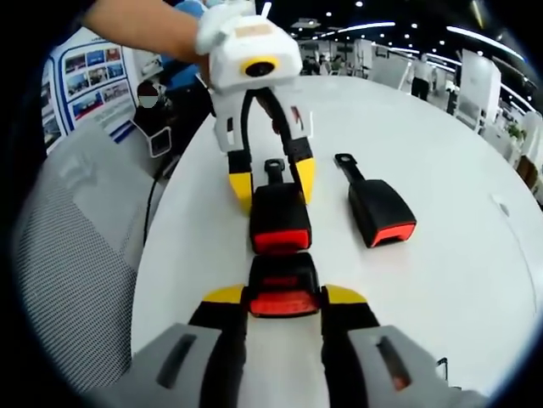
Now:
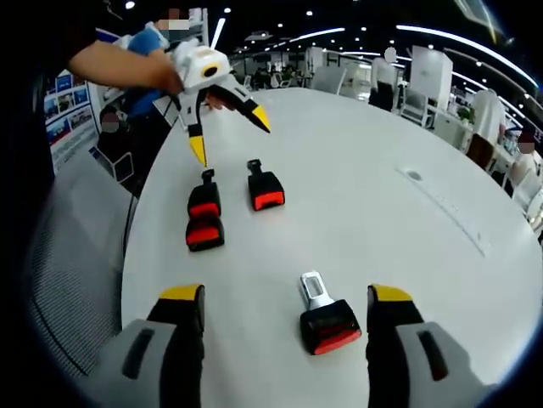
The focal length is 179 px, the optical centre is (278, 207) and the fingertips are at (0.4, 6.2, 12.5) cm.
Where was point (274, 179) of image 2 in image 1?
[401, 202]
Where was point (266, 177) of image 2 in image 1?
[386, 194]
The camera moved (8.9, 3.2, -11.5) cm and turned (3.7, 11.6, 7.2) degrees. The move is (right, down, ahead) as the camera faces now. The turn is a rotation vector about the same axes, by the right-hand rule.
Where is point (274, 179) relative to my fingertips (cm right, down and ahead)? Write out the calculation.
In image 1: (401, 202)
Lens distortion: too large to triangulate
Estimated depth ≈ 28.1 cm
Right of the camera = (x − centre x) × depth ÷ focal length = (274 − 278) × 28.1 ÷ 179 = -0.6 cm
Down from the camera = (y − centre y) × depth ÷ focal length = (179 − 207) × 28.1 ÷ 179 = -4.4 cm
Offset = (right, down, depth) − fingertips = (-0.6, -4.4, 28.1) − (0.4, 6.2, 12.5) = (-1.0, -10.6, 15.6) cm
If I closed now, would that point be between the fingertips? no
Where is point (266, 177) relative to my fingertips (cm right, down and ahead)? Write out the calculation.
In image 1: (386, 194)
Lens distortion: too large to triangulate
Estimated depth ≈ 29.2 cm
Right of the camera = (x − centre x) × depth ÷ focal length = (266 − 278) × 29.2 ÷ 179 = -2.0 cm
Down from the camera = (y − centre y) × depth ÷ focal length = (177 − 207) × 29.2 ÷ 179 = -4.9 cm
Offset = (right, down, depth) − fingertips = (-2.0, -4.9, 29.2) − (0.4, 6.2, 12.5) = (-2.4, -11.1, 16.7) cm
If I closed now, would that point be between the fingertips? no
